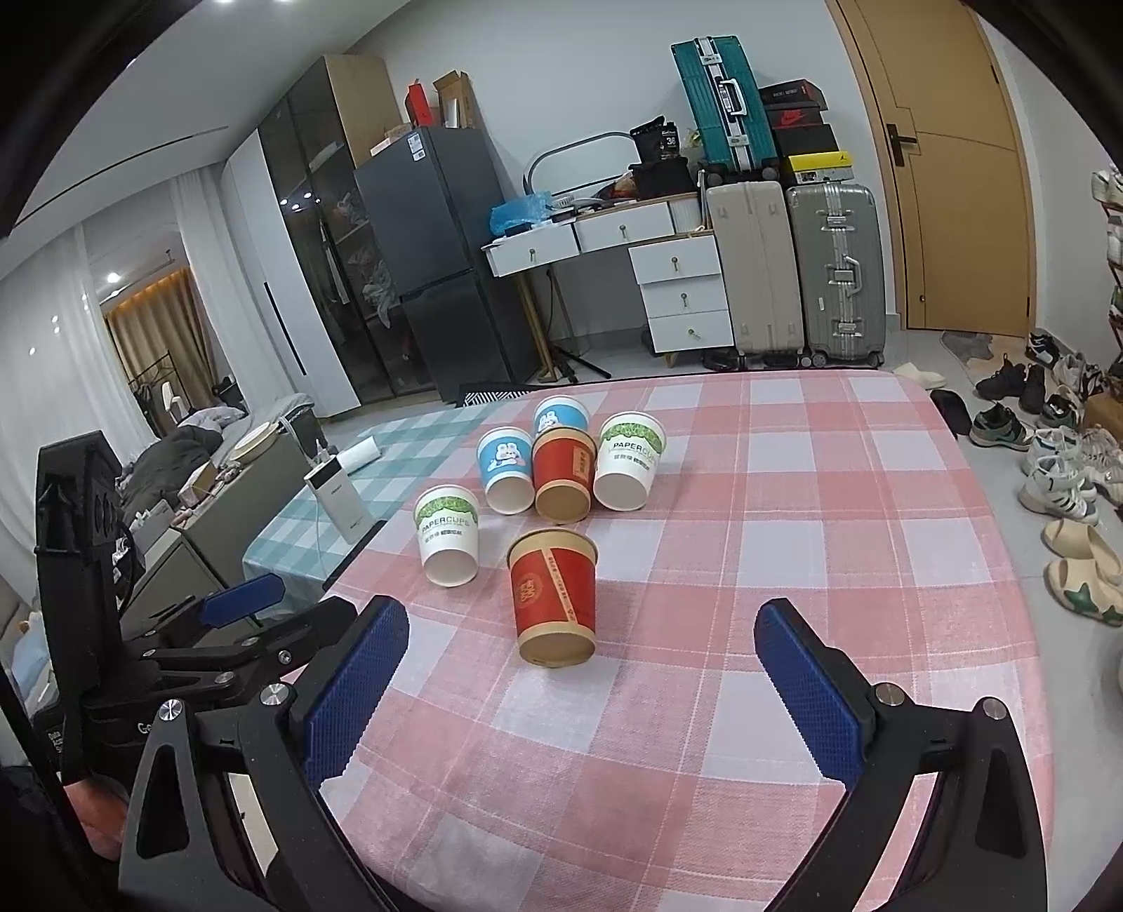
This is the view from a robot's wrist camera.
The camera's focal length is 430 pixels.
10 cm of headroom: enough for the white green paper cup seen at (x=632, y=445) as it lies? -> yes
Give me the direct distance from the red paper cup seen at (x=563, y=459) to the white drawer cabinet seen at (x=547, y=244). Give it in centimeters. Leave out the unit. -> 152.8
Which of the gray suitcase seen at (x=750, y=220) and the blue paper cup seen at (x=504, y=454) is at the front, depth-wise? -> blue paper cup
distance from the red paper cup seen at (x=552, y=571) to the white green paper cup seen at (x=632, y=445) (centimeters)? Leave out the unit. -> 17.3
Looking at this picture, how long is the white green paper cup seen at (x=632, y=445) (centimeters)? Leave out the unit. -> 10.4
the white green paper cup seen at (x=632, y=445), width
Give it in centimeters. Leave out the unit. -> 5.9
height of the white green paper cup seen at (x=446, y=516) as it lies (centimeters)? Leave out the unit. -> 6.6
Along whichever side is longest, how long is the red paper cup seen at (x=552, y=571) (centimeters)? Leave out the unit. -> 9.8
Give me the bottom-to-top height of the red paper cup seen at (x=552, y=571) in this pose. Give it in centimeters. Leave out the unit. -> 7.5
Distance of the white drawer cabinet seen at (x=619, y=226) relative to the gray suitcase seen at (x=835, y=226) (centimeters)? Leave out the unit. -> 85.1
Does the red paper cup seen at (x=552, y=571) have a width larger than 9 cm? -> no
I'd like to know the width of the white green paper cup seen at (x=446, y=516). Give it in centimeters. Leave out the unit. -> 5.9
